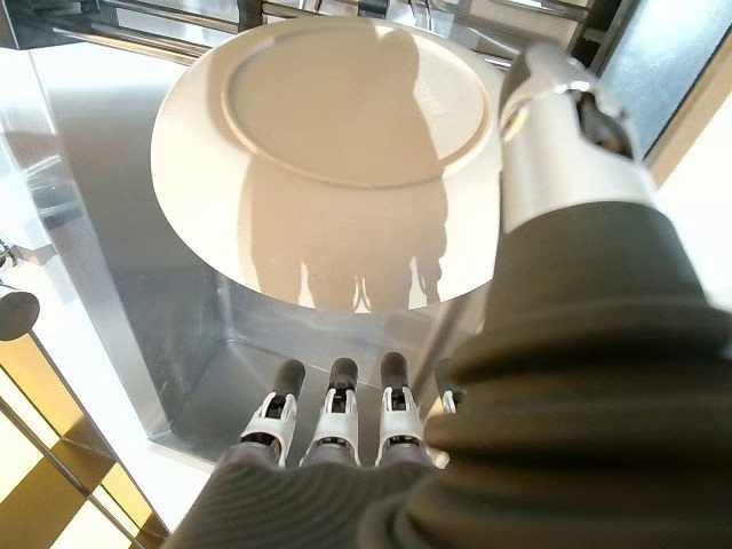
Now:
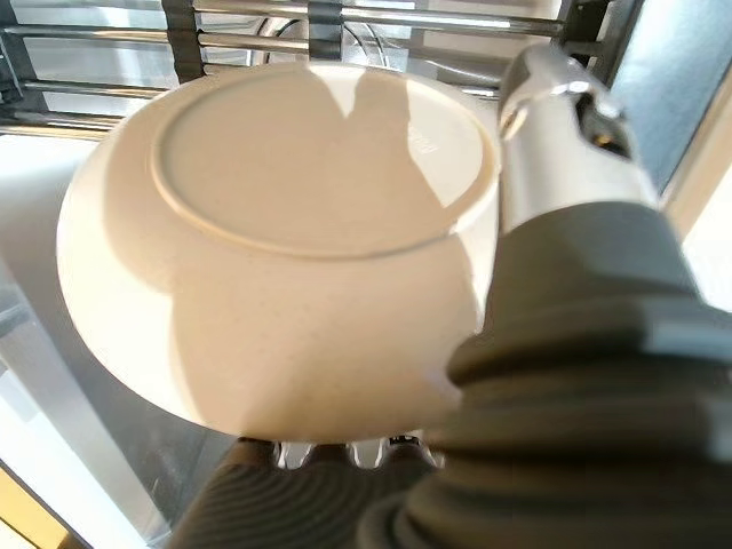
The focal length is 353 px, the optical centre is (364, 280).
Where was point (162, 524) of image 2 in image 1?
[165, 423]
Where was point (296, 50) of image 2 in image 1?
[347, 1]
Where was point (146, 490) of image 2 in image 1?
[156, 389]
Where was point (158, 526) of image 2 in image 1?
[160, 424]
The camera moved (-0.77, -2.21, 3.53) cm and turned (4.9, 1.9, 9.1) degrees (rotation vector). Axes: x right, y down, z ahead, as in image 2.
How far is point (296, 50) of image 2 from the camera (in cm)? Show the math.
Same point in image 1: (347, 1)
Lens distortion: small
Corrected for the turn = (347, 1) rotated by (-4.9, -1.9, -9.1) degrees = (297, 53)
Disparity in y = 53 - 50 = 3 px, too small to triangulate
Depth by eye ≈ 22.1 cm
